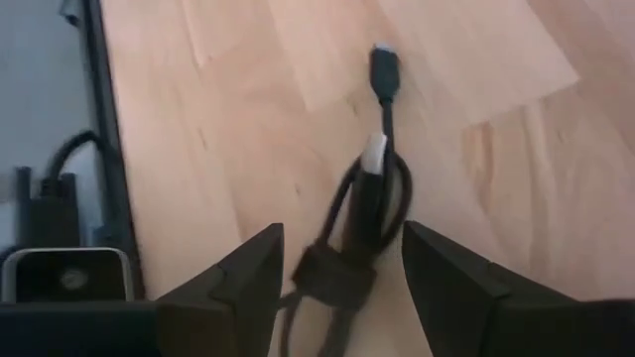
Prompt: Grasp planning: width of the plug located at <384, 59>? Tell me briefly.
Response: It measures about 11 millimeters.

Prompt: How far is the plug located at <384, 59> from where the picture was taken? Tell me briefly.
Response: The depth is 126 millimeters.

